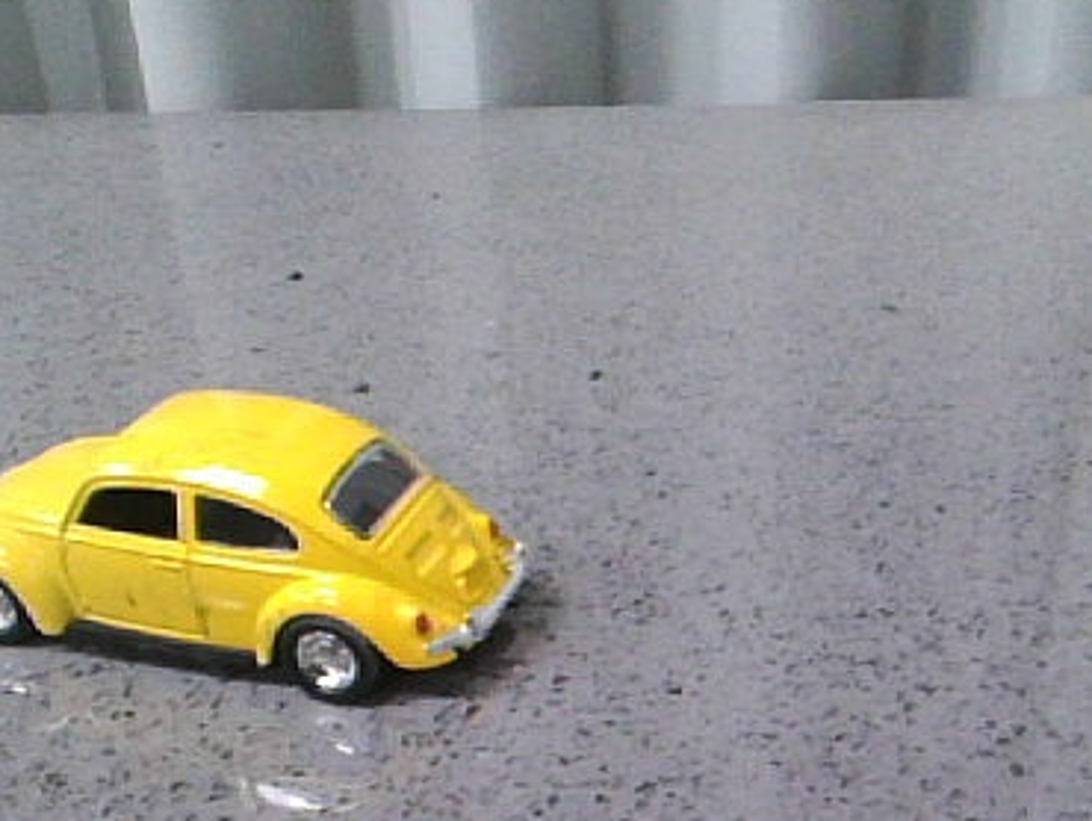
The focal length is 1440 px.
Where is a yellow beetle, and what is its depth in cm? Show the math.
Location: (267, 527)
Edges: (212, 646), (256, 393)
Apparent size = √((256 - 212)² + (646 - 393)²) = 257 px
Actual size ≈ 4.7 cm
Depth = focal length · actual size / apparent size = 1440 · 4.7 / 257 = 26.3 cm
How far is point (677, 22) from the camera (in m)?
0.613
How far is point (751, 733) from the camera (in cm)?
24.2
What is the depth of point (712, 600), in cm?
27.7
